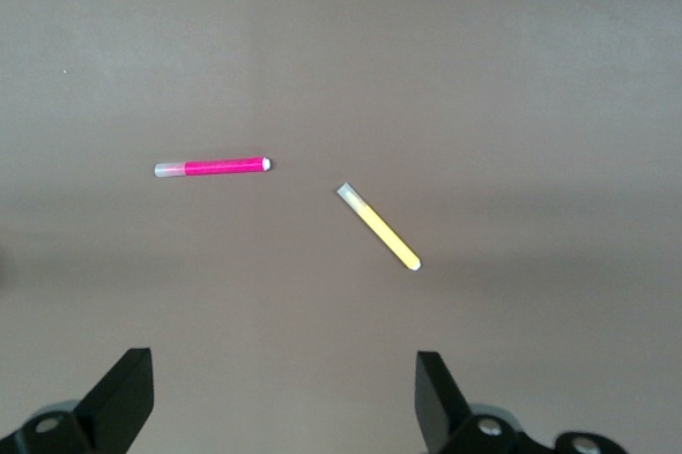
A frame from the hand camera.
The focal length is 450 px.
is the yellow pen at (347, 192) close enough for the fingertips if they can only reach 70 cm? Yes
Does steering the gripper right carry it away from the magenta pen at (250, 163)? Yes
